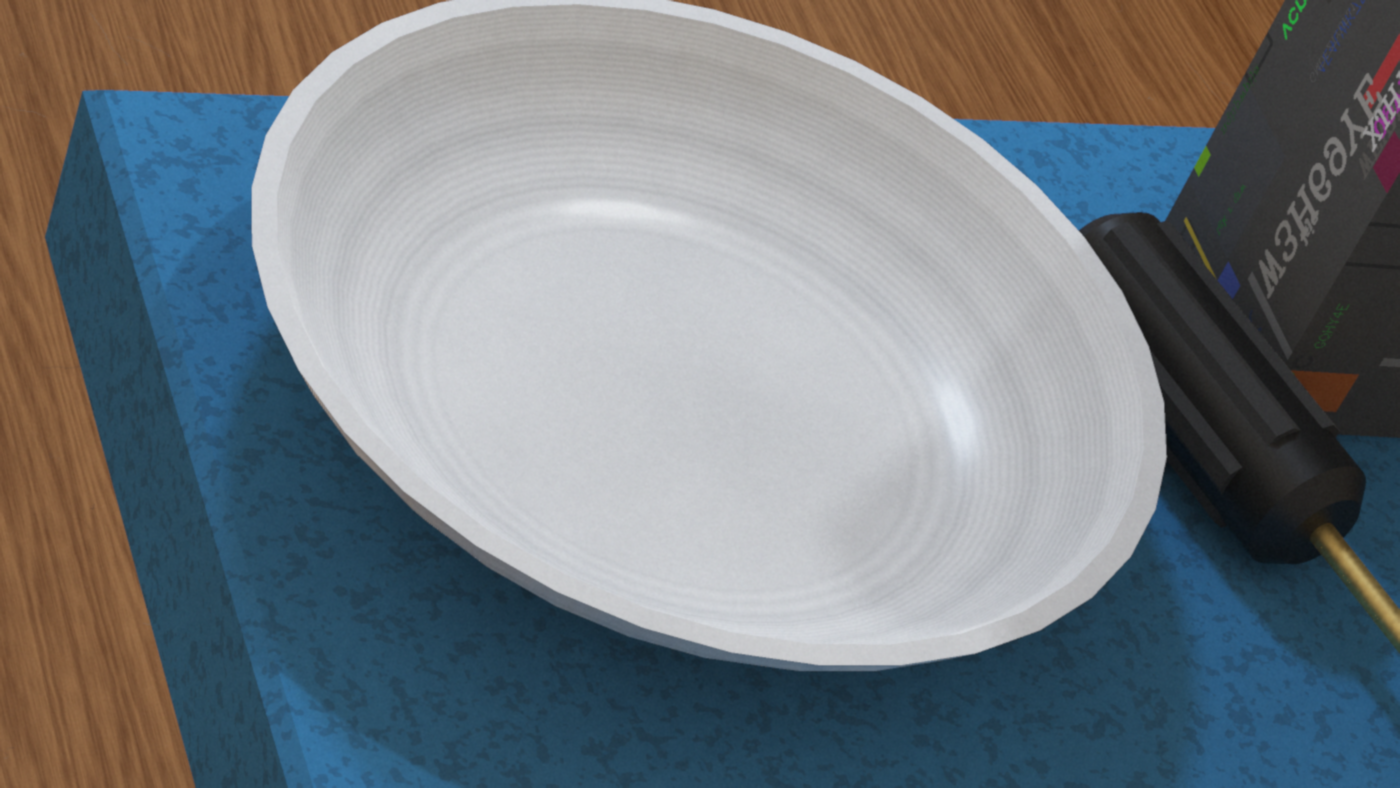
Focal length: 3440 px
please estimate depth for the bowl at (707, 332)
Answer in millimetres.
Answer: Relative to the camera, the bowl at (707, 332) sits at a depth of 439 mm.
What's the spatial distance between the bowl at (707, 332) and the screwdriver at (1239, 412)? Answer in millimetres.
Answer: Going straight from the bowl at (707, 332) to the screwdriver at (1239, 412) covers 69 mm.
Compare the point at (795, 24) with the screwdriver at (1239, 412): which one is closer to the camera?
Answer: Comparing the point at (795, 24) and the screwdriver at (1239, 412), the smaller distance from the camera belongs to the screwdriver at (1239, 412).
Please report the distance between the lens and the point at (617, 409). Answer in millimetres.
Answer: The distance from the camera to the point at (617, 409) is 423 mm.
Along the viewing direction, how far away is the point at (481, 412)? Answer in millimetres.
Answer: The camera sees the point at (481, 412) at a depth of 415 mm.
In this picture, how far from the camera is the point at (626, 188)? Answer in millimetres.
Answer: The point at (626, 188) sits 452 mm from the camera.
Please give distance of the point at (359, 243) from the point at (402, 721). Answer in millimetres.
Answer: The Euclidean distance from the point at (359, 243) to the point at (402, 721) measures 68 mm.
